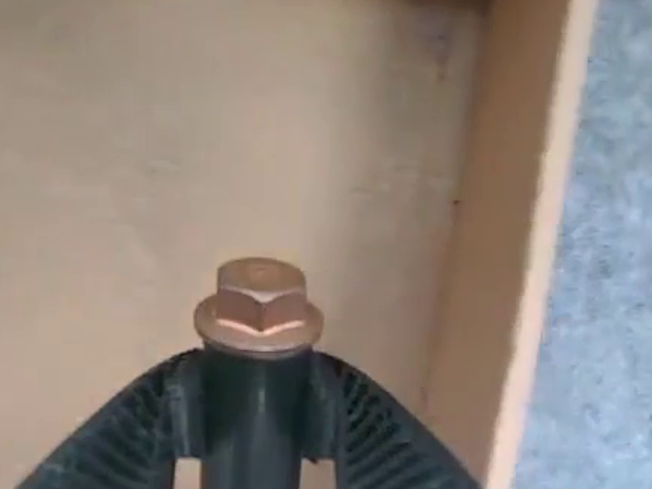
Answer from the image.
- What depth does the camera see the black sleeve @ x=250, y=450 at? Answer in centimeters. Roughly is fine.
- The camera is 11 centimeters from the black sleeve @ x=250, y=450.
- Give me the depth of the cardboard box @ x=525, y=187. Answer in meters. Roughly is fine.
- 0.15 meters, roughly.
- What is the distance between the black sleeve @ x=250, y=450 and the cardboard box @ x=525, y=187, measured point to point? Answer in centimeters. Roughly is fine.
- Approximately 8 centimeters.
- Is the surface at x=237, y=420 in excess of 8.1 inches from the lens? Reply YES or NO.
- NO.
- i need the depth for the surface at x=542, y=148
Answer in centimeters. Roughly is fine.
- Maybe 14 centimeters.
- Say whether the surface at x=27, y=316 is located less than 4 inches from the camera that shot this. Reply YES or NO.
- NO.
